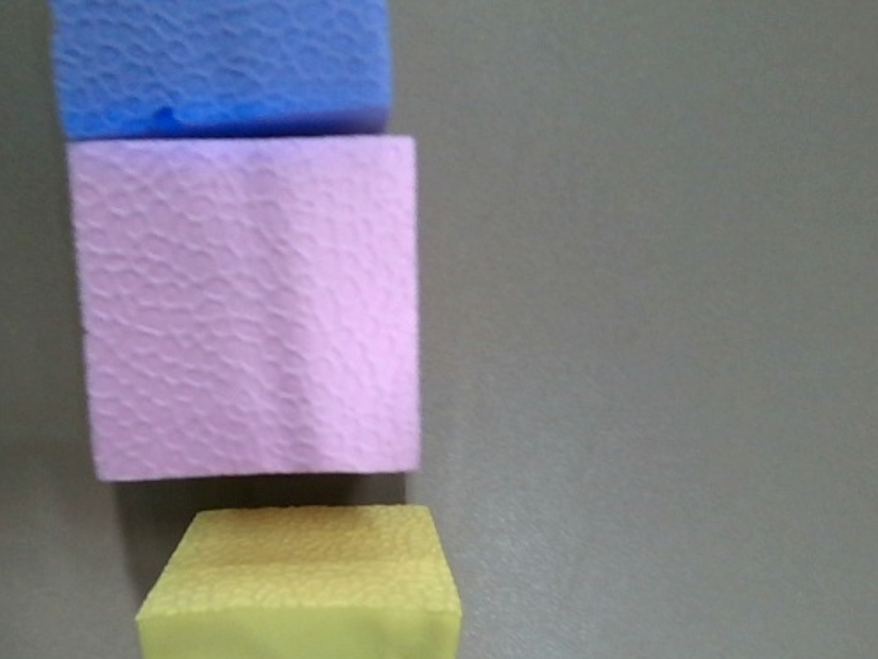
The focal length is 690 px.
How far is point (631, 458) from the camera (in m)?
0.191
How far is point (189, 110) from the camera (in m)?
0.114
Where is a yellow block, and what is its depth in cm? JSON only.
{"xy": [299, 628], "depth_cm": 11.9}
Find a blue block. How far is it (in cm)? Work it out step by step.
Location: (149, 69)
Edge pixels: (55, 70), (389, 62)
Apparent size = √((389 − 55)² + (70 − 62)²) = 334 px
Physical size ≈ 5.6 cm
Distance = focal length × physical size / apparent size = 690 × 5.6 / 334 = 11.6 cm
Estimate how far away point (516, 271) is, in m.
0.182
